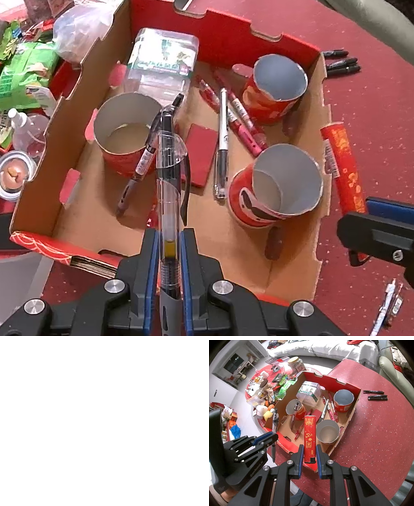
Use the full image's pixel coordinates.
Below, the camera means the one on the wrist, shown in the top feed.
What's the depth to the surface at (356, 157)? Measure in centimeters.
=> 33.8
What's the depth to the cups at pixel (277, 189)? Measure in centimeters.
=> 29.1
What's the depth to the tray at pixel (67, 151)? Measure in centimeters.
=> 22.3
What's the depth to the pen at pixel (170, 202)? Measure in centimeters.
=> 11.6
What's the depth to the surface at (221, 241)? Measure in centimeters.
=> 26.6
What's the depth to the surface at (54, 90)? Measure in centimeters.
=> 41.6
